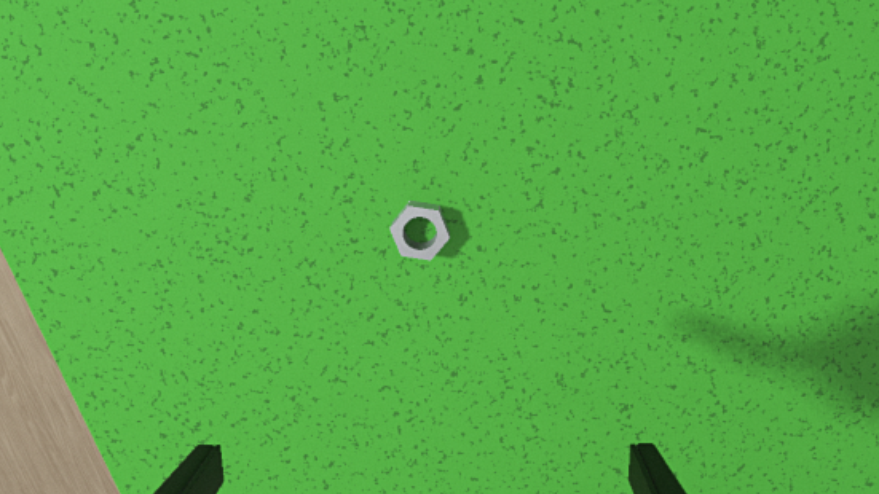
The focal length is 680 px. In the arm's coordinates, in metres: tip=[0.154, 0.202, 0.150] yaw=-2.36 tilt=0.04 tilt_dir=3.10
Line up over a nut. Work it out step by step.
Nut: at (420, 247)
Where the gripper would land: (440, 237)
Offset right in the picture ≈ -0.011 m
Offset up in the picture ≈ -0.006 m
Picture right, in the arm's axes = (cos(yaw), sin(yaw)) = (cos(-2.36), sin(-2.36)) = (-0.710, -0.704)
Picture up, in the arm's axes = (-sin(yaw), cos(yaw)) = (0.704, -0.710)
Move = offset right × picture right + offset up × picture up = -0.011 × (-0.710, -0.704) + (-0.006) × (0.704, -0.710) = (0.004, 0.012) m
Goal = tip + move = (0.154, 0.202) + (0.004, 0.012) = (0.158, 0.214) m
Distance to move = √(0.004² + 0.012²) = 0.013 m
Already lined up (within 0.02 m)? 0.013 < 0.02, so yes
